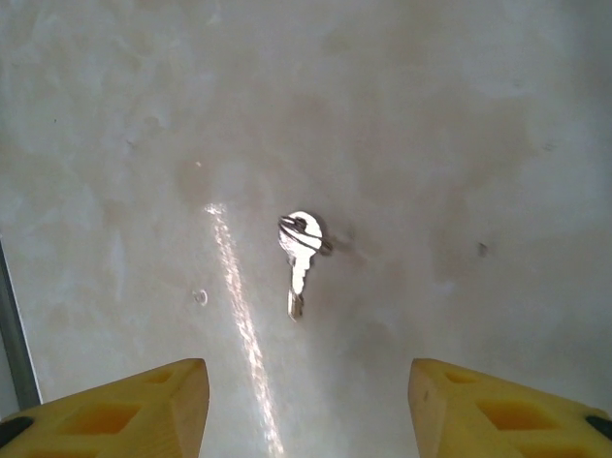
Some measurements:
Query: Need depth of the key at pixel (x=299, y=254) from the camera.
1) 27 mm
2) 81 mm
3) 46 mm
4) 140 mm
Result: 4
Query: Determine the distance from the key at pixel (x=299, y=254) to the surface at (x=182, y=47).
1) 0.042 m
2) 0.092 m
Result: 2
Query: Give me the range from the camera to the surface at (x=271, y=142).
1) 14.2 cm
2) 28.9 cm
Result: 1
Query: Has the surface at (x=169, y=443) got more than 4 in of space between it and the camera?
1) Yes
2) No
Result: 2
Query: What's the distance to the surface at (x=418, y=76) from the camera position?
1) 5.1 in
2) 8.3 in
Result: 1
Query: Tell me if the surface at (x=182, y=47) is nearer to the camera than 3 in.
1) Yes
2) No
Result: 2
